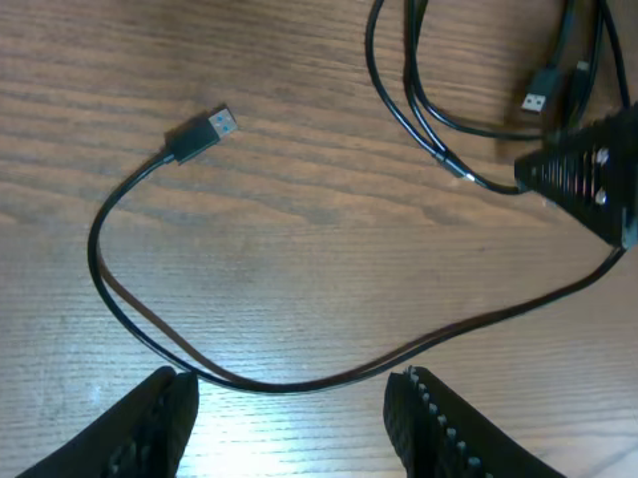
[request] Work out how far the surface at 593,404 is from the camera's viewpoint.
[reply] 14.2 in
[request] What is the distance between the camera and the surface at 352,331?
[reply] 11.3 in
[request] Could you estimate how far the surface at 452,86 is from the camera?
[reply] 11.4 in
